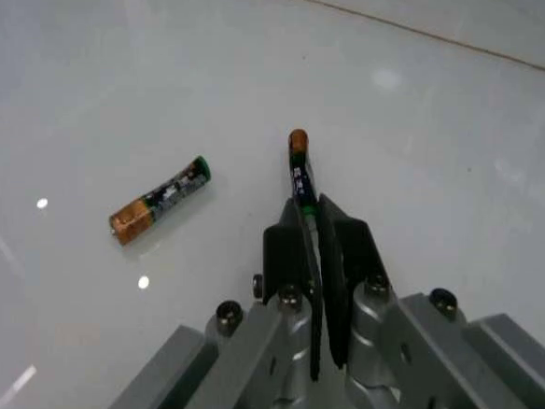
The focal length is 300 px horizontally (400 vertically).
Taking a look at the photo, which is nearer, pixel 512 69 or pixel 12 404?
pixel 12 404

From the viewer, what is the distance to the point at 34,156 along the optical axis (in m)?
0.148

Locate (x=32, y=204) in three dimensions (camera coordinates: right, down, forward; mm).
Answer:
(-103, 0, 130)

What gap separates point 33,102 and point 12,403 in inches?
5.39

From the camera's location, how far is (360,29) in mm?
247

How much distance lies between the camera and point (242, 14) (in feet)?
0.838

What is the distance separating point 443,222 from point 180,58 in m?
0.177

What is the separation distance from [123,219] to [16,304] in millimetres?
40

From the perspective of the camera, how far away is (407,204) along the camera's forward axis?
5.37 inches

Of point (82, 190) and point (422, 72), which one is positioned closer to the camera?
point (82, 190)

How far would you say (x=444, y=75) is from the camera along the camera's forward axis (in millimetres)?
208

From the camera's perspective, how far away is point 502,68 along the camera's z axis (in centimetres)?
21.7

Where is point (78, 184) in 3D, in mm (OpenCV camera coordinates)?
(-88, -7, 137)

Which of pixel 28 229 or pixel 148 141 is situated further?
pixel 148 141

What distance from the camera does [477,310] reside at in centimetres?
10.7

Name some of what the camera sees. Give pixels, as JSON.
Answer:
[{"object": "small battery", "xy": [298, 165]}]

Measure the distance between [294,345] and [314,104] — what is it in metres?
0.124

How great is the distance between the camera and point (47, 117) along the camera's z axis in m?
0.166
